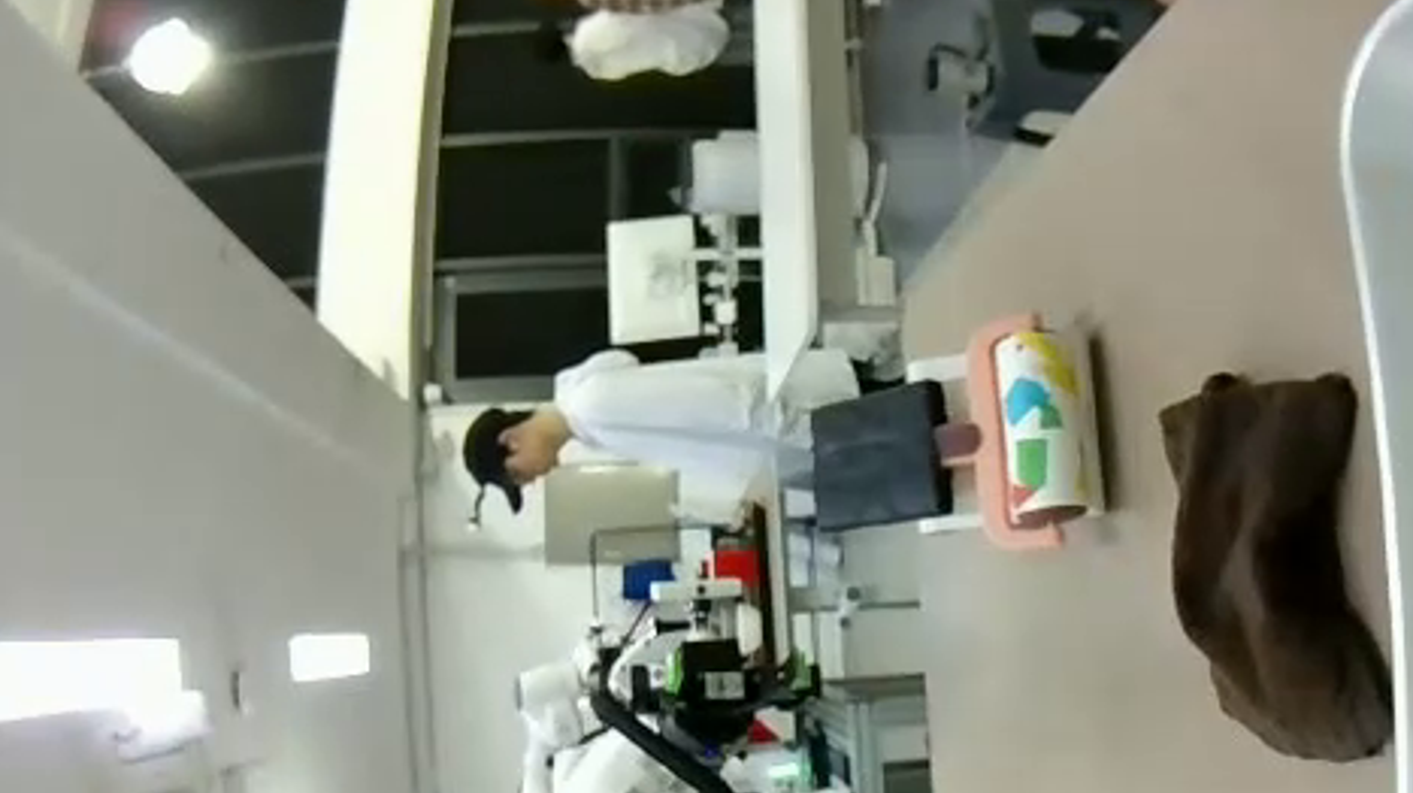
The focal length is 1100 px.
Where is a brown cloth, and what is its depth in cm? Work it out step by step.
Location: (1260, 452)
Edge pixels: (1253, 384), (1295, 754)
Span in the image = sqrt((1295 - 1253)^2 + (754 - 384)^2) = 372 px
Actual span: about 14.9 cm
Depth = focal length * actual span / span in the image = 1100 * 14.9 / 372 = 44.1 cm
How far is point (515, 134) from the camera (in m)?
5.490
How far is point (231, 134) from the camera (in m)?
4.835
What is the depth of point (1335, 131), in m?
0.378
